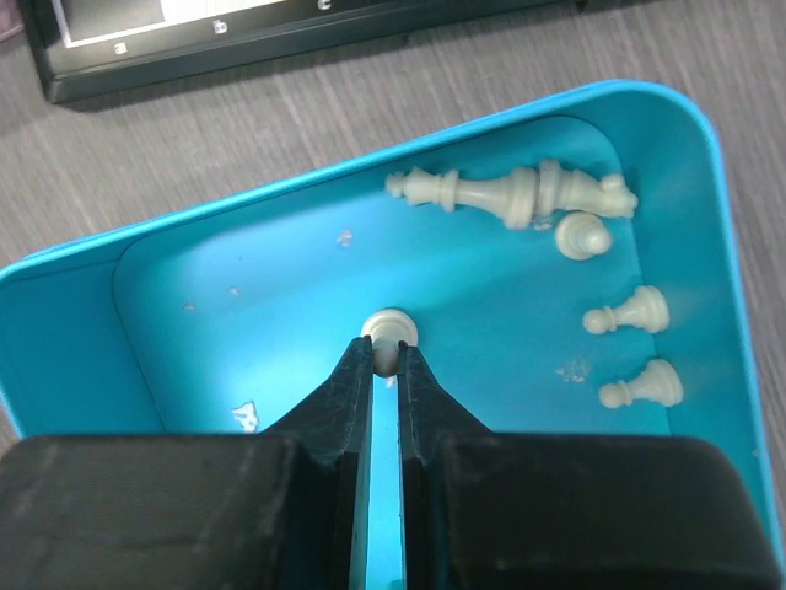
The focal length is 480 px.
Query: If the white pawn at (658, 384) and the off-white chessman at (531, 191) swapped places, which way would the white pawn at (658, 384) have to move across the image, left or right?
Result: Left
Query: Suppose this photo were printed on window glass so it reads correctly from indoors. Seen from outdoors, is the off-white chessman to the left or right of the white pawn at (658, 384)?
Result: Right
Query: To crop the off-white chessman out of the photo while keeping the white pawn at (658, 384), which edge should you trim from: bottom or top?
Result: Top
